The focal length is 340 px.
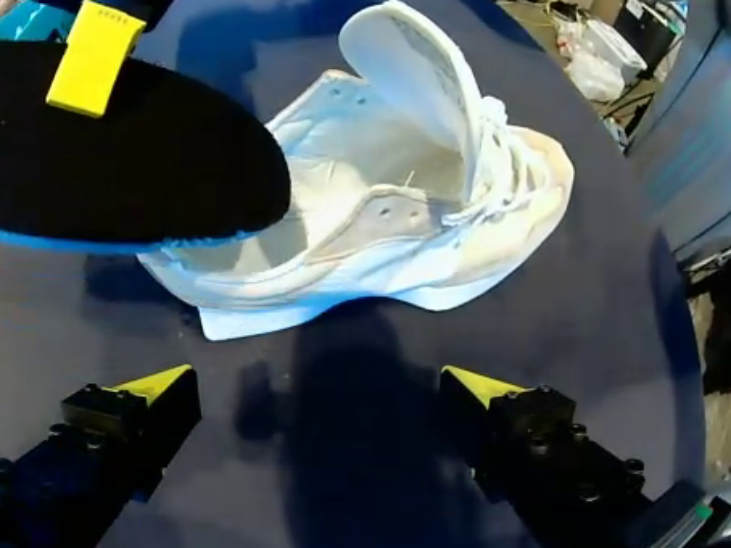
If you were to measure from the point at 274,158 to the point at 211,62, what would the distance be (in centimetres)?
29.4

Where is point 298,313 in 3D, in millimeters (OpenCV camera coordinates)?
(-41, 25, 210)

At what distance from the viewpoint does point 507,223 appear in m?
0.187

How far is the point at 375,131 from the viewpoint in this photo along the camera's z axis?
0.176m

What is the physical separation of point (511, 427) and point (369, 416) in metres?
0.145

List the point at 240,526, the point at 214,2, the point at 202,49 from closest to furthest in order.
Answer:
the point at 240,526 < the point at 202,49 < the point at 214,2

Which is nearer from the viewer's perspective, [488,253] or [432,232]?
[432,232]

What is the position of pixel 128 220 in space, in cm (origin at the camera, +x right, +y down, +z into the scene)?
(-6.1, -1.3, 7.2)

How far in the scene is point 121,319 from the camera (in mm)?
210

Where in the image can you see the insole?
[16,157]

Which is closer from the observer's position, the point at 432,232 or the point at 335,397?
the point at 432,232

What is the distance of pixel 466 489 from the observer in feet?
0.623

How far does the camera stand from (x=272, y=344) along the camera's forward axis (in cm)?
21.4

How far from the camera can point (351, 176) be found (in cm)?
20.6

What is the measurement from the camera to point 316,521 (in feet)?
0.585

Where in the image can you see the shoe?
(371,210)

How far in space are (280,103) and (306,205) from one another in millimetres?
142

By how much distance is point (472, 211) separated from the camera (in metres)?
0.146

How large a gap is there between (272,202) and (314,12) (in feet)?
1.248
